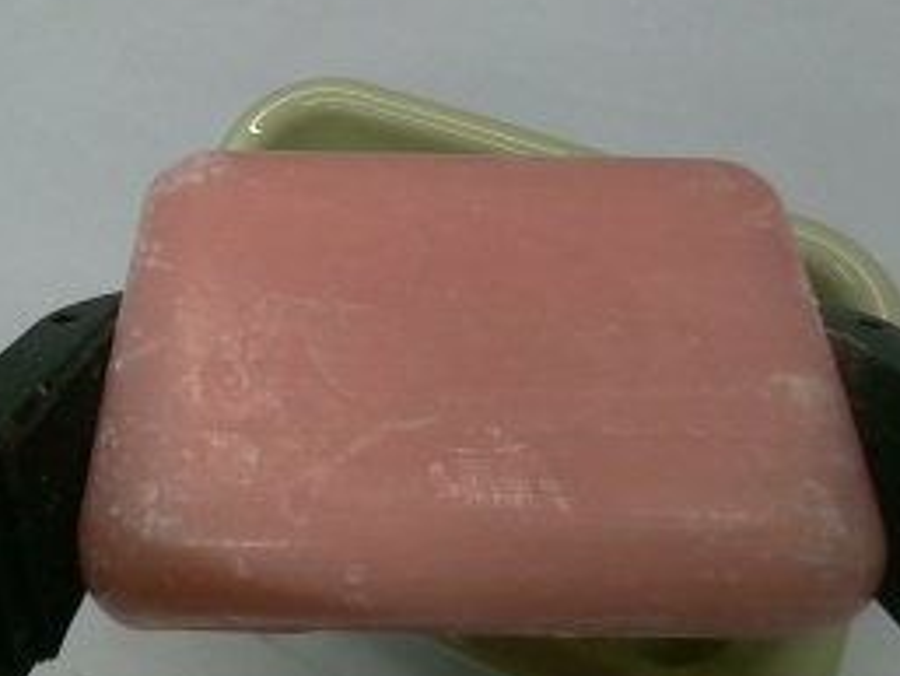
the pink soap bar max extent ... 7.0 centimeters.
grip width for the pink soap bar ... 4.9 centimeters.
